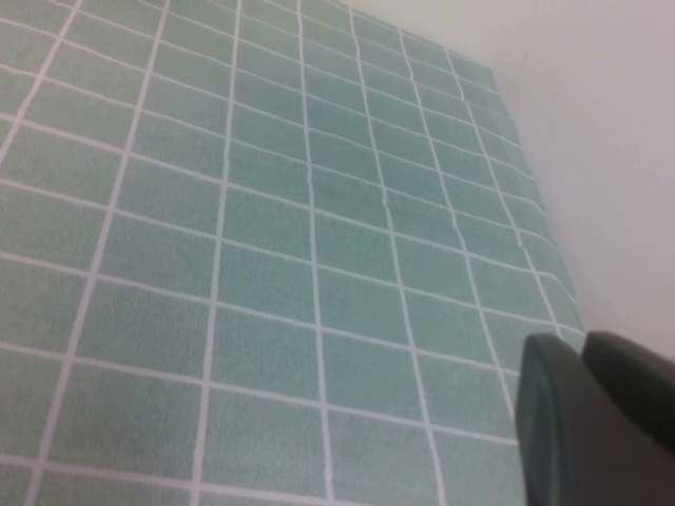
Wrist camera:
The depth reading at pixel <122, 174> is 290mm.
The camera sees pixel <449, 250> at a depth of 384mm.
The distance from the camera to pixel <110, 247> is 259mm.
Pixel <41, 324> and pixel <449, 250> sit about 238mm from each other.
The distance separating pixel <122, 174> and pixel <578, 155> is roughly 402mm.
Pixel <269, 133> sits 376mm from the camera.
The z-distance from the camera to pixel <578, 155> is 545mm.
